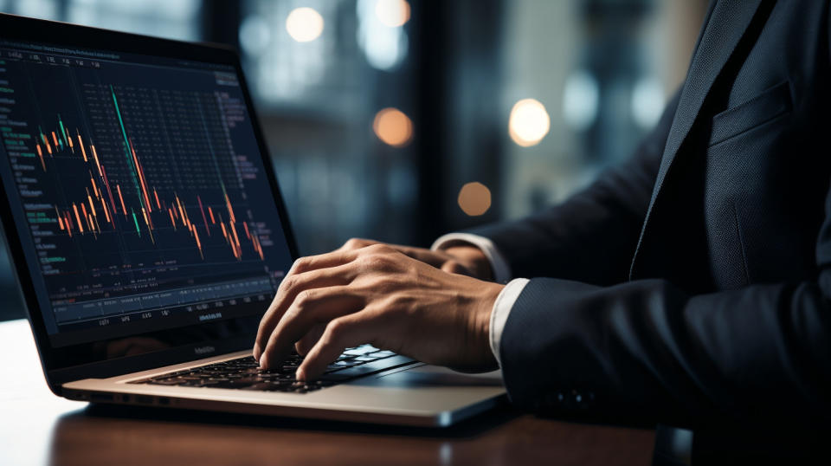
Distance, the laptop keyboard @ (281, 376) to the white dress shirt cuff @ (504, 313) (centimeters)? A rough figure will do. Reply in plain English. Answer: Around 19 cm, point to point.
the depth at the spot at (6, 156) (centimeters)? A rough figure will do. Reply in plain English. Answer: 97 cm from the camera.
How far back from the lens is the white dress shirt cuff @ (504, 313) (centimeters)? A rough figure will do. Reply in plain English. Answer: Depth: 90 cm.
